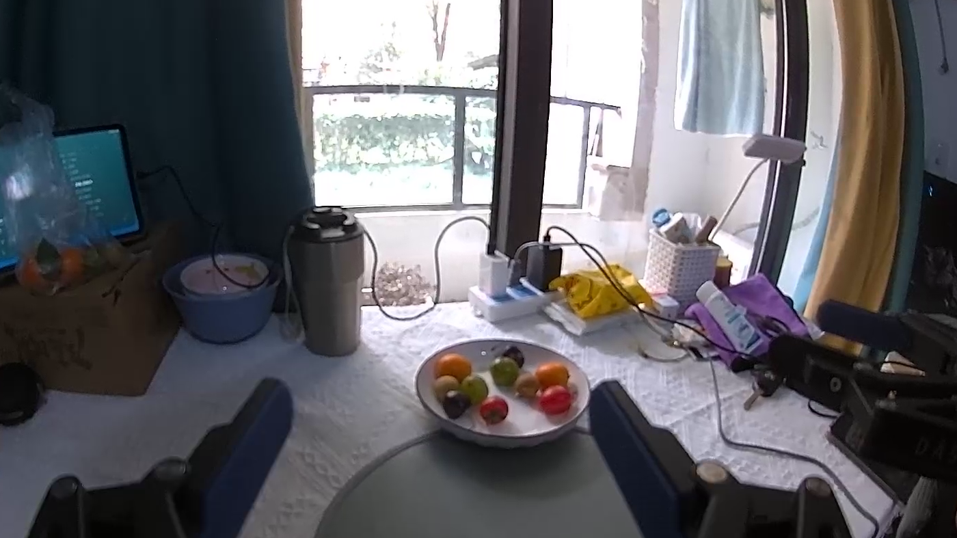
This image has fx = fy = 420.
Q1. Turn this picture through a half turn: is the cardboard box located at 78,332 then on the right or left of it?
A1. Right.

Q2. If the camera wanted to lean toward the steel tumbler, which way would it lean, left or right?
A2. Left.

